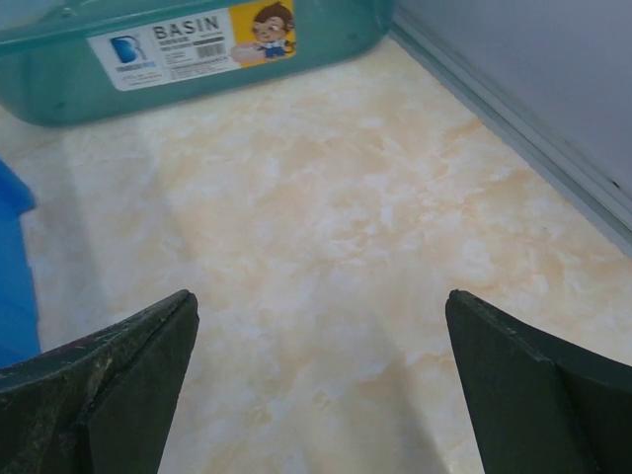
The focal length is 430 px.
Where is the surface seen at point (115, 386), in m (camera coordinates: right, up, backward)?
(-0.043, -0.032, -0.093)

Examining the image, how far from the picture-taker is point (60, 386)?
0.075 m

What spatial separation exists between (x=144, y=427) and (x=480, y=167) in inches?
9.25

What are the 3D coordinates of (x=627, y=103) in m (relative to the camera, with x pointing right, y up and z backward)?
(0.196, 0.084, -0.257)

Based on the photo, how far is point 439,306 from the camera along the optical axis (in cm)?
21.9

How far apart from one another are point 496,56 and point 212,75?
211 mm

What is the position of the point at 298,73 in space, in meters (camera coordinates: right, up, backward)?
(-0.013, 0.126, -0.331)

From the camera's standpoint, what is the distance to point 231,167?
0.285 meters

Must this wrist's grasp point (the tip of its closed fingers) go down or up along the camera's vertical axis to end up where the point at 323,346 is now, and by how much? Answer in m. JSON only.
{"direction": "down", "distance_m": 0.033}

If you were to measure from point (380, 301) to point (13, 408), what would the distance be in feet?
0.587

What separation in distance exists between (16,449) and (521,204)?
0.253 m

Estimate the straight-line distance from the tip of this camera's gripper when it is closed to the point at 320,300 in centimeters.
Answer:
8.0

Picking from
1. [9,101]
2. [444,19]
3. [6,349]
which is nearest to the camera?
[6,349]

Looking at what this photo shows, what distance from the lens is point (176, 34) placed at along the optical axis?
0.265m

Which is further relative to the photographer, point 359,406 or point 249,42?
point 249,42

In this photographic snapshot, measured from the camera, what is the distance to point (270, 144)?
0.293m

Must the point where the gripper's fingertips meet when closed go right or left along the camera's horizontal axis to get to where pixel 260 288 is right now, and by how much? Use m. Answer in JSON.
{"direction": "left", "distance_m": 0.033}

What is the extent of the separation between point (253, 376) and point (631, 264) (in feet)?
0.685

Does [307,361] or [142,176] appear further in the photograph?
[142,176]

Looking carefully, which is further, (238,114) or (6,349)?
(238,114)

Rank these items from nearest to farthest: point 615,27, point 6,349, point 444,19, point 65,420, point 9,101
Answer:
point 65,420 < point 6,349 < point 615,27 < point 9,101 < point 444,19

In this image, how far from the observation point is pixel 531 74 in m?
0.305

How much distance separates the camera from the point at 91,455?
8.4 cm

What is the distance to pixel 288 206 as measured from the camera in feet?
0.865

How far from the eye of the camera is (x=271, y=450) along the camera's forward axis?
191mm

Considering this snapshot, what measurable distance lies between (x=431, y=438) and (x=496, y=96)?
23.2 centimetres

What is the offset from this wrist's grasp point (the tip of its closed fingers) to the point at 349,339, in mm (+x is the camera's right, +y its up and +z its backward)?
(14, -30, -66)
